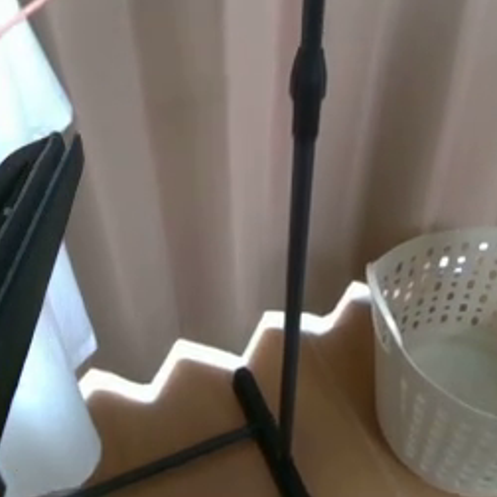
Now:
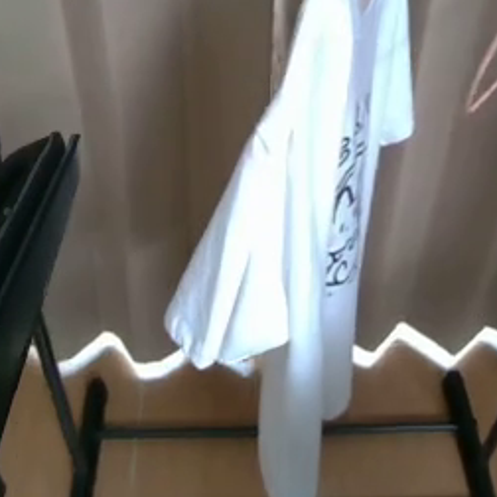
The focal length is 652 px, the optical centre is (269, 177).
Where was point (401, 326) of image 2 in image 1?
[178, 343]
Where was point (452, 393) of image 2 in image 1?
[245, 395]
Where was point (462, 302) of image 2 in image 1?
[228, 294]
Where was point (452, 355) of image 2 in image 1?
[239, 355]
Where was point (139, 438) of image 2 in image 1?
out of view
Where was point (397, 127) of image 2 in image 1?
[50, 114]
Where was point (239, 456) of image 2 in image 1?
out of view
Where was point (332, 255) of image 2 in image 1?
out of view
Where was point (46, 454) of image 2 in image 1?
out of view
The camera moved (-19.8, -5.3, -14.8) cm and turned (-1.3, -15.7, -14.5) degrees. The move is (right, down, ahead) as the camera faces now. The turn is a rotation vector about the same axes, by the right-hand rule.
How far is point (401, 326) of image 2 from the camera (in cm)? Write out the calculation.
Match in image 1: (178, 343)
Lens distortion: small
Corrected for the turn = (178, 343) rotated by (1.3, 15.7, 14.5) degrees = (319, 321)
Disparity in x = 319 - 401 = -82 px
Pixels from centre = 319 - 269 = 50 px
Depth = (focal length × move right - pixels from centre × move ahead) / disparity = (652 × (-19.8) - 50 × (-14.8)) / (-82) = (-12909.6 - (-740)) / (-82) = -12169.6 / (-82) = 148.4 cm
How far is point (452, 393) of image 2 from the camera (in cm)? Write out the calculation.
Match in image 1: (245, 395)
Lens distortion: small
Corrected for the turn = (245, 395) rotated by (1.3, 15.7, 14.5) degrees = (371, 392)
Disparity in x = 371 - 452 = -81 px
Pixels from centre = 371 - 269 = 102 px
Depth = (focal length × move right - pixels from centre × move ahead) / disparity = (652 × (-19.8) - 102 × (-14.8)) / (-81) = (-12909.6 - (-1509.6)) / (-81) = -11400 / (-81) = 140.7 cm
